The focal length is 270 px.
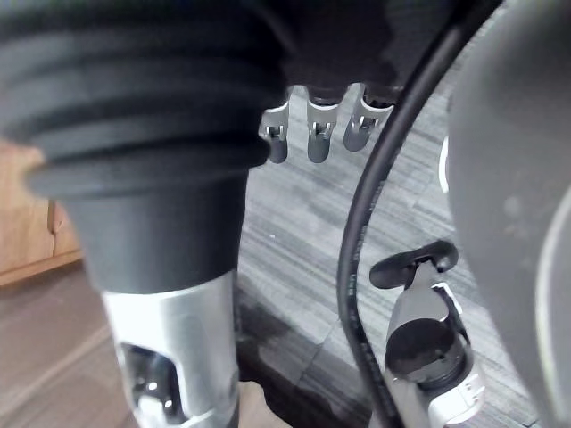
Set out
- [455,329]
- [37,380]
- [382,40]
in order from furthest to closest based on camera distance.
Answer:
[37,380] → [455,329] → [382,40]

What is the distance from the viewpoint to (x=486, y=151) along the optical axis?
0.061 metres

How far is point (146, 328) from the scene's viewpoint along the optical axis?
2.27 inches

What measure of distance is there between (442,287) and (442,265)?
0.193 metres

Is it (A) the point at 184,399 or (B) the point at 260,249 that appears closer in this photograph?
(A) the point at 184,399

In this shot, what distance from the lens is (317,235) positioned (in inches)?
26.81

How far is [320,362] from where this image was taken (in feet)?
2.295

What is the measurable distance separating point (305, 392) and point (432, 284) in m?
0.509

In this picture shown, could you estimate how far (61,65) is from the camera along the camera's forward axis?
0.038 m

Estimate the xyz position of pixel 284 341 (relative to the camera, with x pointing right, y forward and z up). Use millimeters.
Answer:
(12, 728, -315)

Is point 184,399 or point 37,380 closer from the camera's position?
point 184,399

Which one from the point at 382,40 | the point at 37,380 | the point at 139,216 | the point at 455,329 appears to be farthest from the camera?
the point at 37,380

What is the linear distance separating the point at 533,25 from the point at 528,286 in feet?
0.173

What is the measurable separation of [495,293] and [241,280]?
74.2 cm

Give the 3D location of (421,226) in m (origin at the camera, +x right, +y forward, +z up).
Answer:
(0.315, 0.598, -0.005)

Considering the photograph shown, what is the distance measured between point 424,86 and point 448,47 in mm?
11

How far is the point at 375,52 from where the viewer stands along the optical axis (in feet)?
0.291

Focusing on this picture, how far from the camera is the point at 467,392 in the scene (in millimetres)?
288

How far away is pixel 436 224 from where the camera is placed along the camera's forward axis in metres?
0.588

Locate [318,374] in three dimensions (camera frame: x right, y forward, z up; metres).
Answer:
(0.104, 0.714, -0.397)

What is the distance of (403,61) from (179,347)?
97 millimetres

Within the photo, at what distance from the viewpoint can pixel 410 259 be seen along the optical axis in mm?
582
